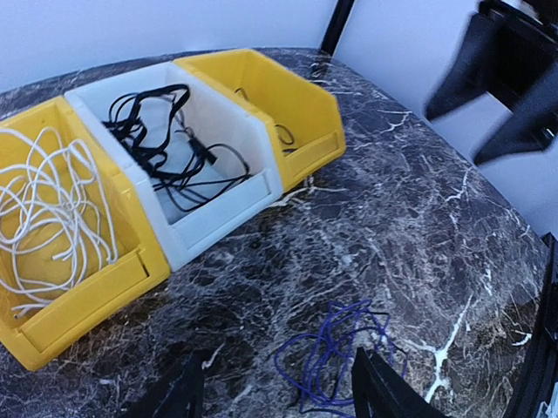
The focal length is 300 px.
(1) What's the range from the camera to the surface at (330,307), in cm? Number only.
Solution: 23.5
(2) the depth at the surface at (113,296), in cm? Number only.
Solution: 16.2
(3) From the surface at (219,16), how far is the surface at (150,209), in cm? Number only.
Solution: 50.3
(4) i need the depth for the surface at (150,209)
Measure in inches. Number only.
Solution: 6.9
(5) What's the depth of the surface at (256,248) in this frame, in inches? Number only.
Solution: 10.0
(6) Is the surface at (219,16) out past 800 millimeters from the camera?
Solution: No.
